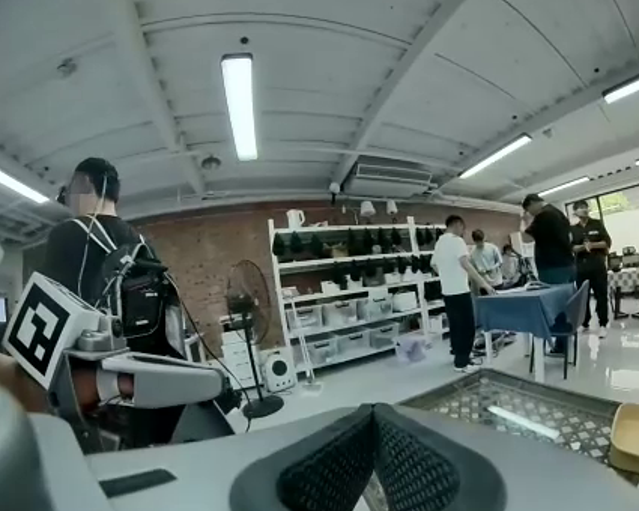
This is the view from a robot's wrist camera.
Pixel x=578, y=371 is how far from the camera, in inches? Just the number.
37.9
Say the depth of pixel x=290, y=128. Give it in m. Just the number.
2.577
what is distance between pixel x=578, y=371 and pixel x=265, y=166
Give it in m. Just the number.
4.380
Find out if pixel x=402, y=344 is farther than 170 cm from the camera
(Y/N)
Y
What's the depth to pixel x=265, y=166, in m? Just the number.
3.315
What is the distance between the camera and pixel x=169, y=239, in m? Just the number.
3.295
